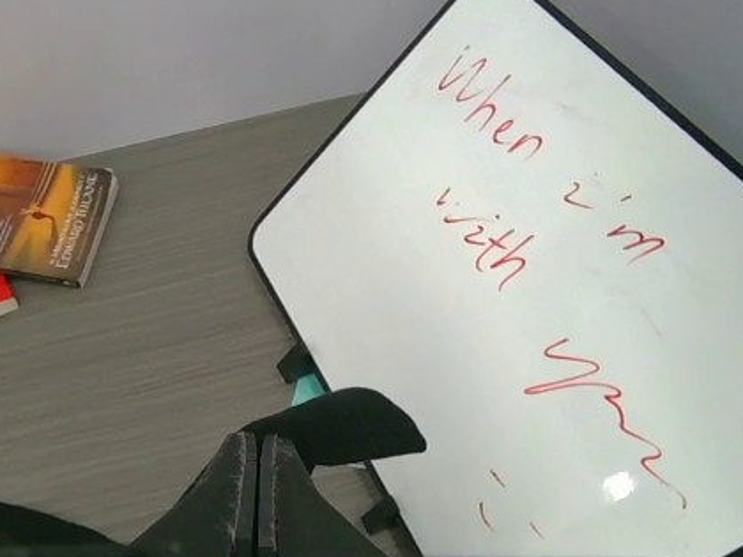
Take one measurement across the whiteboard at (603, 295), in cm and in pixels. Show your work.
True size: about 29.5 cm
Edges: (405, 523), (725, 156)
Size in the image = sqrt((725 - 405)^2 + (523 - 156)^2) = 487 px
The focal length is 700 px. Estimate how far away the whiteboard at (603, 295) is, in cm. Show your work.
Distance = focal length * true size / size in the image = 700 * 29.5 / 487 = 42.4 cm
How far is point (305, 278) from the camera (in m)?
0.57
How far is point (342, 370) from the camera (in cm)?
53.7
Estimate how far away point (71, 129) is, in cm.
71.1
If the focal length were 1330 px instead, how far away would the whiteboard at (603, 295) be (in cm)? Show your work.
Distance = focal length * true size / size in the image = 1330 * 29.5 / 487 = 80.6 cm
